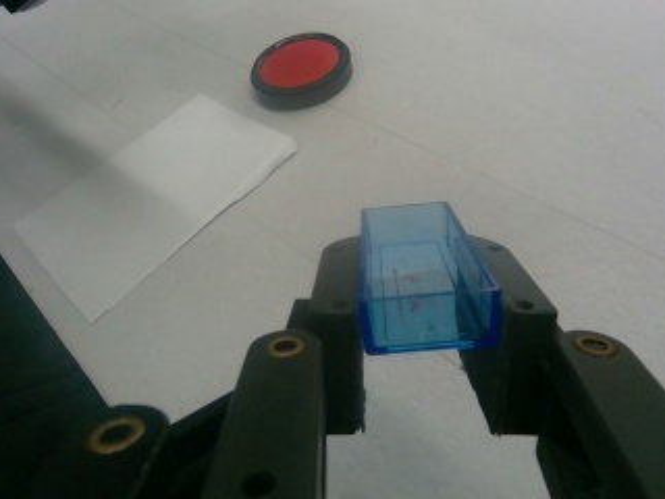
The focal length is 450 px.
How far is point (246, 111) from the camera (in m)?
0.302
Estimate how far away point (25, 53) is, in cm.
40.2
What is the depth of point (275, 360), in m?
0.067
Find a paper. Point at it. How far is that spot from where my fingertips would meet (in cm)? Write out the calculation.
Where the fingertips would meet: at (406, 275), depth: about 11.2 cm
Paper: at (104, 233), depth: about 25.7 cm
Forward = object depth - fingertip depth = 25.7 - 11.2 = 14.5 cm
Right of the fingertips: about -16.1 cm
Down from the fingertips: about -1.5 cm
Distance = sqrt(forward^2 + right^2 + down^2) = sqrt(14.5^2 + (-16.1)^2 + (-1.5)^2) = 21.7 cm
